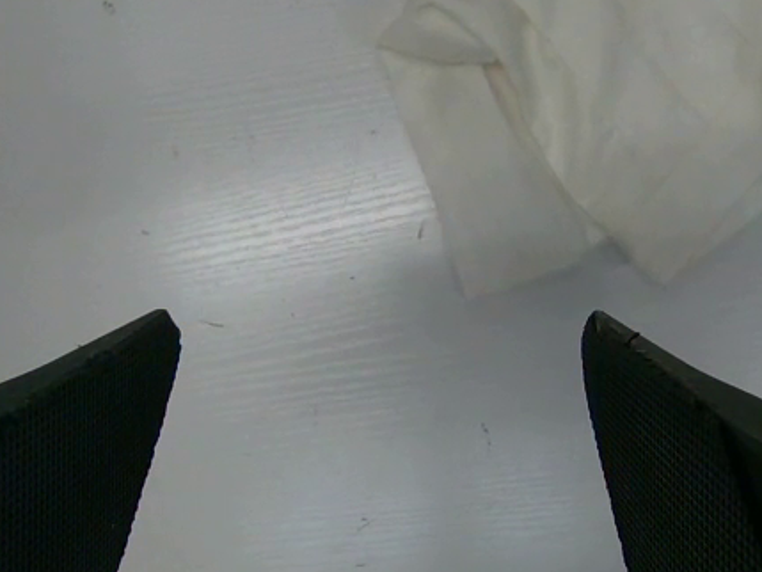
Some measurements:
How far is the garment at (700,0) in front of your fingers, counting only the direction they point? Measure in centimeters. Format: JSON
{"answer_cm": 21.4}
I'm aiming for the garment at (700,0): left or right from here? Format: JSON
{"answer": "right"}
